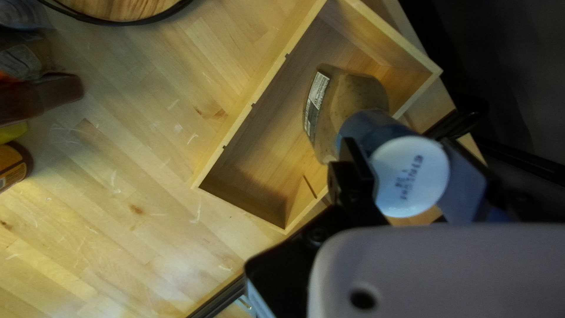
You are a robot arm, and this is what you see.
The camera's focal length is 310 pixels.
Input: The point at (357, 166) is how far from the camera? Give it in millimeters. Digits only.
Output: 142
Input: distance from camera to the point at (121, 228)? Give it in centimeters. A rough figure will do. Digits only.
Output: 45
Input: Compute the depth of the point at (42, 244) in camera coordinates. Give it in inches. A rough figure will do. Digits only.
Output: 17
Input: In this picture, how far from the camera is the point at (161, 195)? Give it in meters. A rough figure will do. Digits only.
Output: 0.45
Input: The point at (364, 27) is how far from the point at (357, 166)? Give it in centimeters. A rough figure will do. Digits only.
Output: 22
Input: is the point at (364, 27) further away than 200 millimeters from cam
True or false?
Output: True
